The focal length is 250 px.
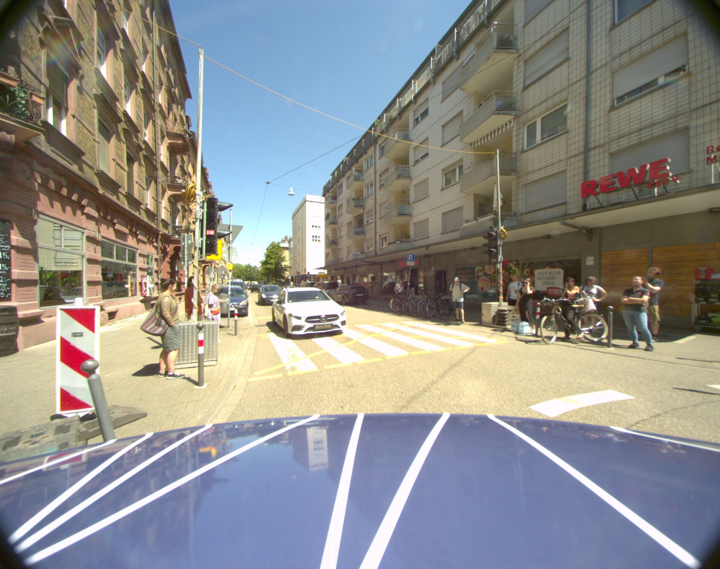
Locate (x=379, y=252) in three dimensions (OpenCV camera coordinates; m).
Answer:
(1.61, -3.14, 22.99)

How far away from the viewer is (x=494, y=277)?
42.5ft

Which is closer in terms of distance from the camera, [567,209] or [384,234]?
[567,209]

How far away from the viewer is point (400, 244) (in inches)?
724

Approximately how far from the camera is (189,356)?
3.66 meters

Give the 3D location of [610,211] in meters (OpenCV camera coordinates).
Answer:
(7.29, -2.21, 7.40)

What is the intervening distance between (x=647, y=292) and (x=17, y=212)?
13.9 m

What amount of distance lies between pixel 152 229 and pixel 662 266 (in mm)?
22167

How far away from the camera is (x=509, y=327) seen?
785cm

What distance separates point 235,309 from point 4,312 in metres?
6.50

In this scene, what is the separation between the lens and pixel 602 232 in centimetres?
896

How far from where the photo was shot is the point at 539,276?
11.0 meters

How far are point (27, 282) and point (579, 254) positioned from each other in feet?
54.7

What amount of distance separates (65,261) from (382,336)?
9534 millimetres

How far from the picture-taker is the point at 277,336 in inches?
332

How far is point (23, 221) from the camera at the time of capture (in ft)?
19.1

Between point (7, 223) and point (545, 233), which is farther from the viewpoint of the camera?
point (545, 233)

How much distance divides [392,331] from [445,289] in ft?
29.6

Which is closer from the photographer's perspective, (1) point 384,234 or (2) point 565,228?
(2) point 565,228

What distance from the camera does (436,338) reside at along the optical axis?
781 cm

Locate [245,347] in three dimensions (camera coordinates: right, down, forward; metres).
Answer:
(-3.22, 1.66, 7.01)

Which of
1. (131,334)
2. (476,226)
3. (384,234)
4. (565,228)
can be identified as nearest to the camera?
(131,334)

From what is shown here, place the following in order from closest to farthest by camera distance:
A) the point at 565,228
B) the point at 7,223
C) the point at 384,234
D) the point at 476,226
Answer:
the point at 7,223 < the point at 565,228 < the point at 476,226 < the point at 384,234
